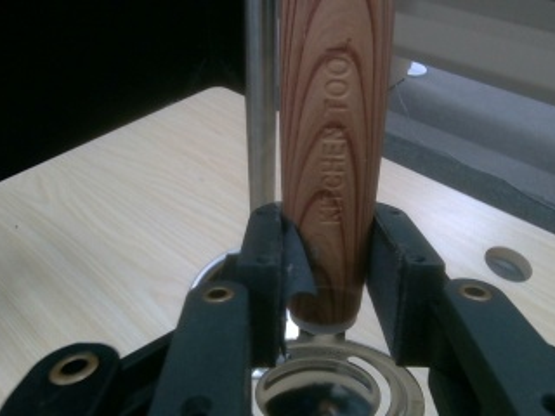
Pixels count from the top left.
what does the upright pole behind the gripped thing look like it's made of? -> it looks like shiny silver metal.
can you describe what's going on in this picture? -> a dark two-fingered gripper is closed around an upright handle with raised lettering on it, above a pale tabletop. there's a shiny rack or holder with rings below it and a vertical pole just behind. the background is black on the left and grey on the right.
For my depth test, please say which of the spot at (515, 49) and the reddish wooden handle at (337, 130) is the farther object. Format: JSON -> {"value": "spot at (515, 49)"}
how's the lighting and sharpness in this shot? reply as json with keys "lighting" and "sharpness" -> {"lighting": "dim overall, with the upper left almost black", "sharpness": "a bit soft and grainy, but the lettering is still readable"}
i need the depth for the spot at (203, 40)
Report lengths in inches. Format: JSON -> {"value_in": 58.6}
